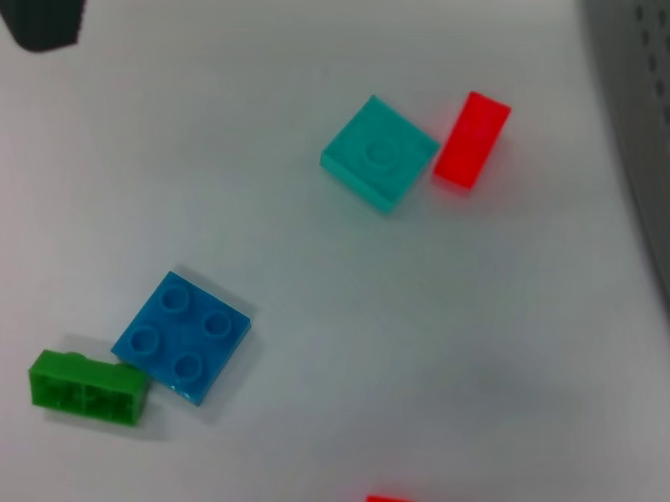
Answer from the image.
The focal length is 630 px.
**depth from camera for the blue block at [184, 336]
(Unit: inches) Roughly is fine. Return JSON.**
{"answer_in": 8}

**depth from camera for the teal block at [380, 154]
(Unit: inches) Roughly is fine. Return JSON.**
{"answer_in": 9}

**depth from camera for the red block at [474, 139]
(Unit: inches) Roughly is fine. Return JSON.**
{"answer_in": 9}

**depth from camera for point [268, 244]
(Unit: inches) Roughly is fine. Return JSON.**
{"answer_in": 9}

